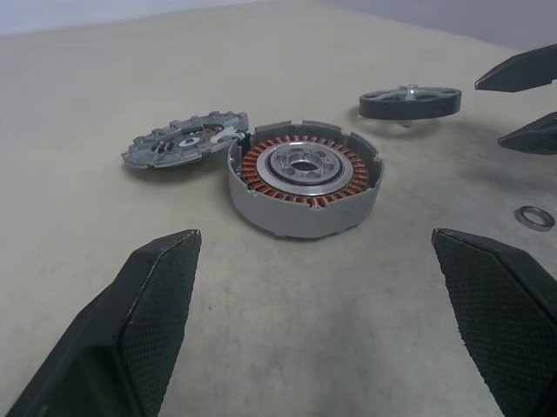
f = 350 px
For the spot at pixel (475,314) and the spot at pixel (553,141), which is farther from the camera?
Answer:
The spot at pixel (553,141).
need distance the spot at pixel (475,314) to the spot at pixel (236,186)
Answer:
Approximately 0.126 m.
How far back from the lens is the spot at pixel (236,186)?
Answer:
Approximately 0.179 m.
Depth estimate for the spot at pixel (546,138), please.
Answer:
Approximately 0.201 m.
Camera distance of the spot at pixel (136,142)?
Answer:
Approximately 0.224 m.
